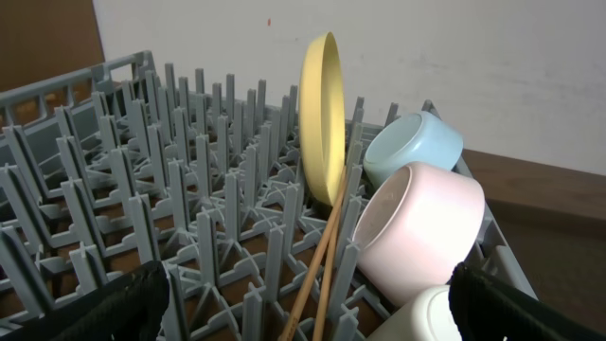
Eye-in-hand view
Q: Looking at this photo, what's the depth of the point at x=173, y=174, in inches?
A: 10.7
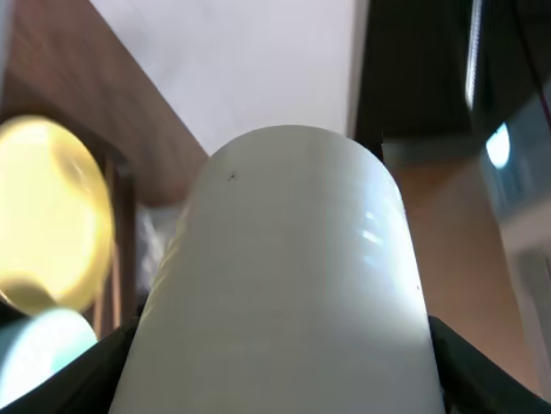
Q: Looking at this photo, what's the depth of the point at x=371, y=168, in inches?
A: 3.9
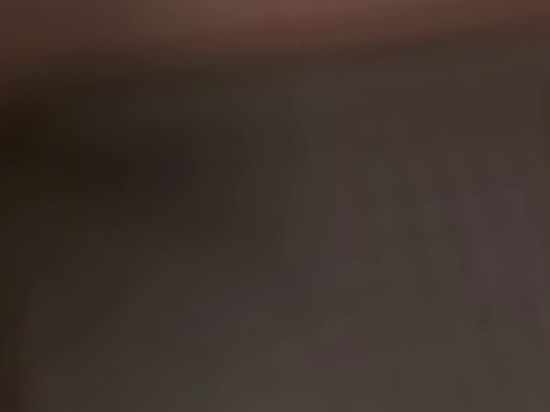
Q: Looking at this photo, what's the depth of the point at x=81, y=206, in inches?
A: 12.2
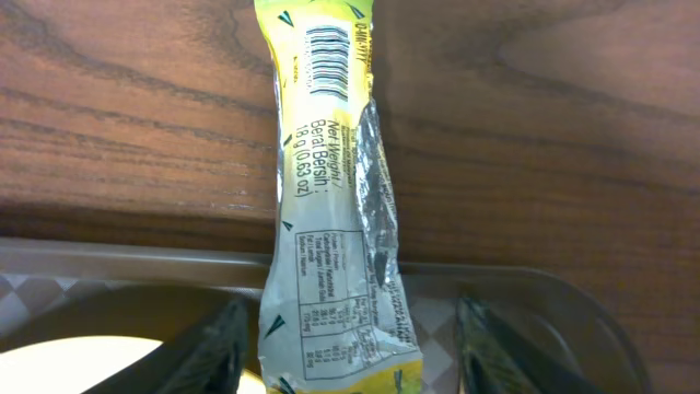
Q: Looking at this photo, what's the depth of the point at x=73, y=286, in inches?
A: 5.1
